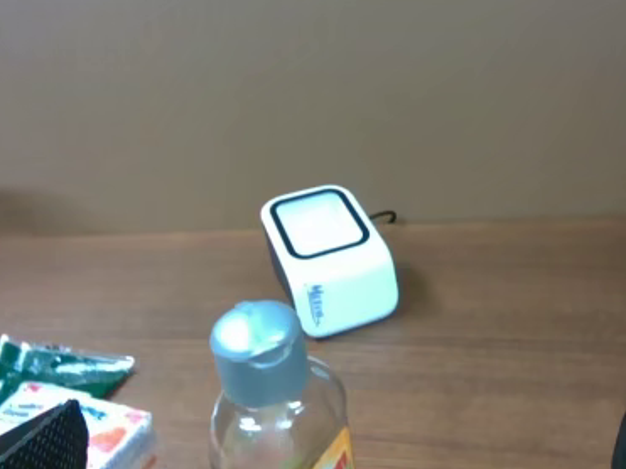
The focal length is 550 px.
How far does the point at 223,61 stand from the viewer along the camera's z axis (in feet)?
1.986

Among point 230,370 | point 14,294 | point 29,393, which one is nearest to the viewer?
point 230,370

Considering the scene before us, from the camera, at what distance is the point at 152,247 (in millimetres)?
691

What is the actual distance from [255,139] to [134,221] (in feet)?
0.709

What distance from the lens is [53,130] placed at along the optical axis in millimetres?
702

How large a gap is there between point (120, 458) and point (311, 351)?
0.758 ft

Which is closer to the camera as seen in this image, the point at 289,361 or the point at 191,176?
the point at 289,361

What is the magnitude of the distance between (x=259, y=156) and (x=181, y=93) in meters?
0.112

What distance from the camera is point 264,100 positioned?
0.614 metres

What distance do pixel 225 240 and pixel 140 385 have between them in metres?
0.265

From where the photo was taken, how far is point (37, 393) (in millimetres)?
428

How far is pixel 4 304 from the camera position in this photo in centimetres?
61.1

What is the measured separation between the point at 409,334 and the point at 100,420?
0.265 meters

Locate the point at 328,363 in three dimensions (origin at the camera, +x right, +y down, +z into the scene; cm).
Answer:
(1.2, 10.0, 42.4)

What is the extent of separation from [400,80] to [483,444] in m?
0.375

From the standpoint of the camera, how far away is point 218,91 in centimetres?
62.3

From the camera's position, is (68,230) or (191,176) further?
(68,230)

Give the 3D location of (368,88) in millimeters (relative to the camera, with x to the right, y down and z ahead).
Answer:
(60, -155, 578)

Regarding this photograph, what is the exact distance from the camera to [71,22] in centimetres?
62.9

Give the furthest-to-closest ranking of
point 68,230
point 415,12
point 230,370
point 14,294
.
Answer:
point 68,230 → point 14,294 → point 415,12 → point 230,370

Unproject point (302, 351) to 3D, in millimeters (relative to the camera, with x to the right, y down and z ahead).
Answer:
(-3, 40, 188)

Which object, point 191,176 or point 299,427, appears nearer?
point 299,427

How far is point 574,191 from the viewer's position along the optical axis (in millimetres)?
571
